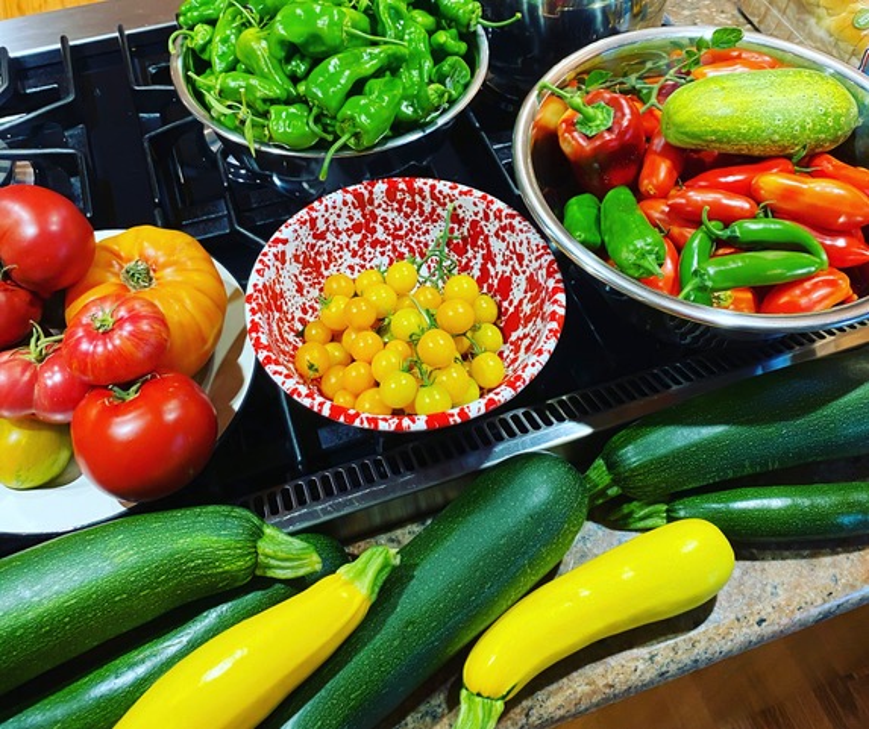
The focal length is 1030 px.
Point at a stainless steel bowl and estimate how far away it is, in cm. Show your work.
Location: (346, 158)
Edge pixels: (207, 128), (446, 131)
Apparent size = √((446 - 207)² + (131 - 128)²) = 239 px
Physical size ≈ 19.6 cm
Depth = focal length · physical size / apparent size = 1030 · 19.6 / 239 = 84.5 cm
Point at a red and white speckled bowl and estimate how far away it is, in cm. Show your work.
Location: (385, 241)
Edge pixels: (249, 284), (561, 281)
Apparent size = √((561 - 249)² + (284 - 281)²) = 312 px
Physical size ≈ 24.4 cm
Depth = focal length · physical size / apparent size = 1030 · 24.4 / 312 = 80.6 cm
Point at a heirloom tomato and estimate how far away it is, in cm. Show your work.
Location: (164, 285)
Edge pixels: (99, 243), (220, 331)
Apparent size = √((220 - 99)² + (331 - 243)²) = 150 px
Physical size ≈ 10.7 cm
Depth = focal length · physical size / apparent size = 1030 · 10.7 / 150 = 73.5 cm
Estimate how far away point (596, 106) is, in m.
0.790
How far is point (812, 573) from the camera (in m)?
0.701
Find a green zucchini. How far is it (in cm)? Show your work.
Location: (446, 590)
Edge pixels: (261, 726), (570, 466)
Apparent size = √((570 - 261)² + (726 - 466)²) = 404 px
Physical size ≈ 25.5 cm
Depth = focal length · physical size / apparent size = 1030 · 25.5 / 404 = 65.0 cm
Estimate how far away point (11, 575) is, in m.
0.610
